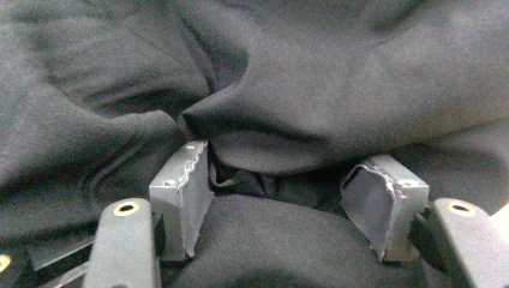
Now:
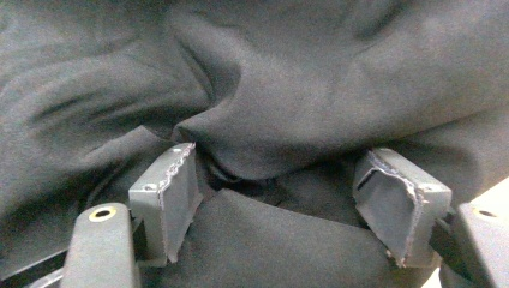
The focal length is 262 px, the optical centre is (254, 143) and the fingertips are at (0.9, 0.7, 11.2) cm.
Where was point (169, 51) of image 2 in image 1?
[171, 29]
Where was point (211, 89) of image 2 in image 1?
[214, 75]
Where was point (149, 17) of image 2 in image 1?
out of view
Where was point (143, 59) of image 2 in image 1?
[144, 36]
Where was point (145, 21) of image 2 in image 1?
out of view
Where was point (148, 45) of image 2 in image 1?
[149, 20]
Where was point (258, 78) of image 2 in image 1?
[267, 66]
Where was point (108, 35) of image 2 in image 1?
[106, 4]
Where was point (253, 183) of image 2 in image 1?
[257, 182]
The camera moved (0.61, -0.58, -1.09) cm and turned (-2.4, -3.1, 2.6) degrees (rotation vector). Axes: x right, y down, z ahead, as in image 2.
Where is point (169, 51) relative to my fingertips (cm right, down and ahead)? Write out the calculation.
Match in image 1: (171, 29)
Lens distortion: small
Without the rotation = (171, 29) rotated by (2.4, 3.1, -2.6) degrees = (180, 21)
Shift in y = 21 − 51 = -30 px
Pixels from centre = 21 − 143 = -122 px
Depth = (focal length × move down − pixels from centre × move ahead) ÷ shift = (262 × (-0.58) − (-122) × (-1.09)) ÷ (-30) = (-151.96 − 132.98) ÷ (-30) = -284.94 ÷ (-30) = 9.5 cm
Right of the camera = (x − centre x) × depth ÷ focal length = (169 − 254) × 9.5 ÷ 262 = -3.1 cm
Down from the camera = (y − centre y) × depth ÷ focal length = (51 − 143) × 9.5 ÷ 262 = -3.3 cm
From the fingertips = (right, down, depth) − fingertips = (-3.1, -3.3, 9.5) − (0.9, 0.7, 11.2) = (-4.0, -4.0, -1.7) cm
Would the fingertips close on that exact spot? no
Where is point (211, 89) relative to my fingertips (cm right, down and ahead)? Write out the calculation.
Match in image 1: (214, 75)
Lens distortion: small
Without the rotation = (214, 75) rotated by (2.4, 3.1, -2.6) degrees = (225, 65)
Shift in y = 65 − 89 = -24 px
Pixels from centre = 65 − 143 = -78 px
Depth = (focal length × move down − pixels from centre × move ahead) ÷ shift = (262 × (-0.58) − (-78) × (-1.09)) ÷ (-24) = (-151.96 − 85.02) ÷ (-24) = -236.98 ÷ (-24) = 9.9 cm
Right of the camera = (x − centre x) × depth ÷ focal length = (211 − 254) × 9.9 ÷ 262 = -1.6 cm
Down from the camera = (y − centre y) × depth ÷ focal length = (89 − 143) × 9.9 ÷ 262 = -2.0 cm
From the fingertips = (right, down, depth) − fingertips = (-1.6, -2.0, 9.9) − (0.9, 0.7, 11.2) = (-2.5, -2.7, -1.3) cm
Would the fingertips close on that exact spot? no
